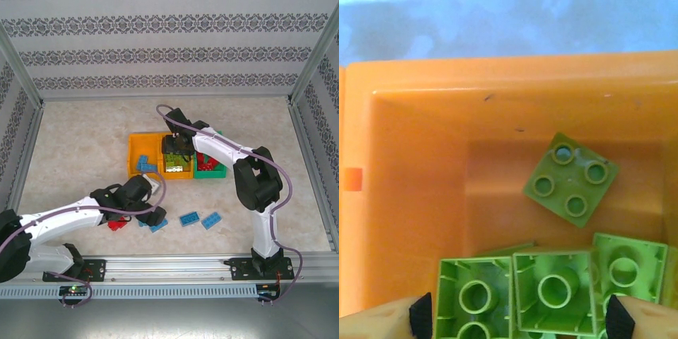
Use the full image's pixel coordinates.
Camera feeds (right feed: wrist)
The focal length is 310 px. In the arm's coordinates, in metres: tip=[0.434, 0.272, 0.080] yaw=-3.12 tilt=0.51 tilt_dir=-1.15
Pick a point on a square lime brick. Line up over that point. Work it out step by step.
Square lime brick: at (571, 179)
Spot straight below the gripper: (534, 284)
Offset right in the picture ≈ 0.014 m
Offset up in the picture ≈ 0.042 m
Picture right, in the arm's axes = (cos(yaw), sin(yaw)) = (cos(-3.12), sin(-3.12)) = (-1.000, -0.022)
Picture up, in the arm's axes = (-sin(yaw), cos(yaw)) = (0.022, -1.000)
Move = offset right × picture right + offset up × picture up = 0.014 × (-1.000, -0.022) + 0.042 × (0.022, -1.000) = (-0.013, -0.042) m
Goal = tip + move = (0.434, 0.272) + (-0.013, -0.042) = (0.421, 0.230) m
Distance to move = √((-0.013)² + (-0.042)²) = 0.044 m
Lined up before the move (within 0.02 m)? 0.044 ≥ 0.02, so no
